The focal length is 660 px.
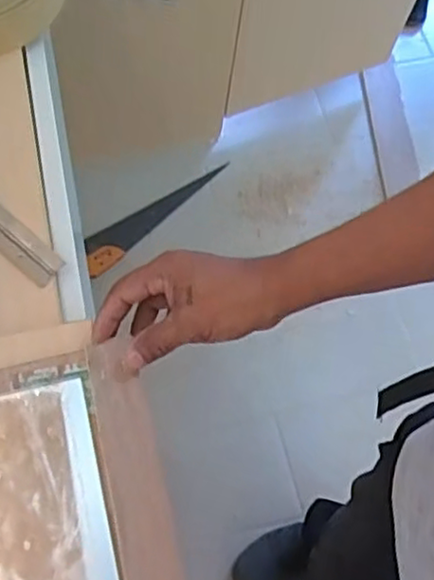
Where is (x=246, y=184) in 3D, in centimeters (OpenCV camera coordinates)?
(6.8, -24.2, 149.6)

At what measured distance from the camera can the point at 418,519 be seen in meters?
0.465

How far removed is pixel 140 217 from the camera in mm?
1493

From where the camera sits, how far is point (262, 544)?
1.210 meters

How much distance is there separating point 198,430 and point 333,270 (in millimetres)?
971

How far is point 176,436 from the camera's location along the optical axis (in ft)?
4.470

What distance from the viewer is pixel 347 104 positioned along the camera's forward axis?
63.39 inches

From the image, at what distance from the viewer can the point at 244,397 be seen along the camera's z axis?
4.543 feet

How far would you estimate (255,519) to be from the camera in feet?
4.264

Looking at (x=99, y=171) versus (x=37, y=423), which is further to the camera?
(x=99, y=171)

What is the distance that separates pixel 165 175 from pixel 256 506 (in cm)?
73.6

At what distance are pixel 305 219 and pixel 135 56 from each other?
1.798 ft

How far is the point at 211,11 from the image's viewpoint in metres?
1.384

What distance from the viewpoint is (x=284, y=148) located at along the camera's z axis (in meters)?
1.556

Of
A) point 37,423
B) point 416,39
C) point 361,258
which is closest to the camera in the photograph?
point 361,258

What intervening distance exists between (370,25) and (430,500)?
144.9 cm

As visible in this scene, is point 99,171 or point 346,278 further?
point 99,171

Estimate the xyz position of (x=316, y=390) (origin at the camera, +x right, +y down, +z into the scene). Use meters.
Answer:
(0.202, 0.203, 1.368)

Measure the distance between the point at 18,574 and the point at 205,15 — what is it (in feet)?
4.041

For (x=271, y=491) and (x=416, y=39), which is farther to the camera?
(x=416, y=39)

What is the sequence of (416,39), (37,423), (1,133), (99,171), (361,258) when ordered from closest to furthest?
1. (361,258)
2. (37,423)
3. (1,133)
4. (99,171)
5. (416,39)

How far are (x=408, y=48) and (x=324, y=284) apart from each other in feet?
4.737

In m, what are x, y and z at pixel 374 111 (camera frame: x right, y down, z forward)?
(0.385, -0.437, 1.610)
